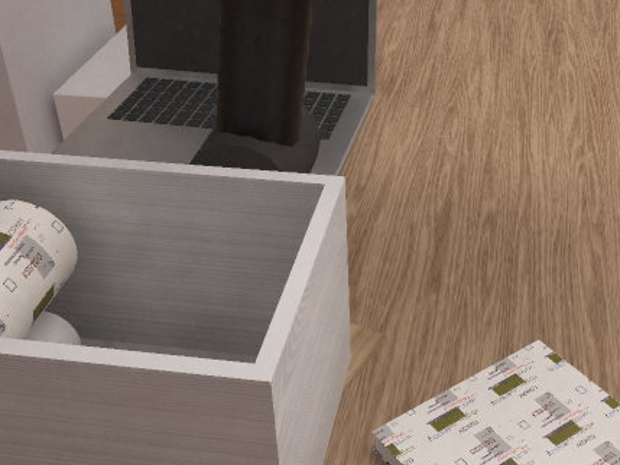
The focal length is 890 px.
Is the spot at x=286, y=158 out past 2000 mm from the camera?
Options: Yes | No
No
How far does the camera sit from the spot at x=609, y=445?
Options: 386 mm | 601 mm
601 mm
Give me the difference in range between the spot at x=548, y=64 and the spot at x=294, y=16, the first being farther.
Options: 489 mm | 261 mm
489 mm
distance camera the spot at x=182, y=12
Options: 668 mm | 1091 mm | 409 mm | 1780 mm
1091 mm
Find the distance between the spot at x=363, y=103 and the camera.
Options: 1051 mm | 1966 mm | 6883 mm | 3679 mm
1051 mm
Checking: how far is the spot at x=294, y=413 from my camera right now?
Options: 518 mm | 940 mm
518 mm
